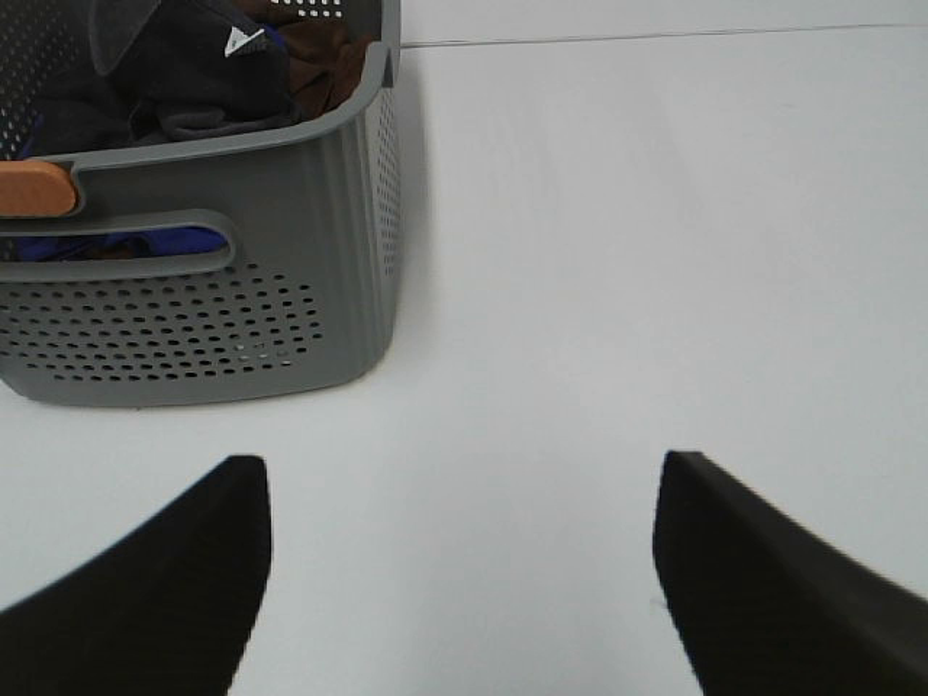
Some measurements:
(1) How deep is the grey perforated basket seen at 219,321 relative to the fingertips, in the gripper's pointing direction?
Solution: 9.4 inches.
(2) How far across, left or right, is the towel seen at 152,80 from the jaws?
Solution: 7.0 inches left.
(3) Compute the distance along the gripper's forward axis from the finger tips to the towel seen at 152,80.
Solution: 13.8 inches.
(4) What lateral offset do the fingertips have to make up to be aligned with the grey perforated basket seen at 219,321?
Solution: 4.7 inches left.
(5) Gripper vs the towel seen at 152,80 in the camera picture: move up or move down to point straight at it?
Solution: Up.
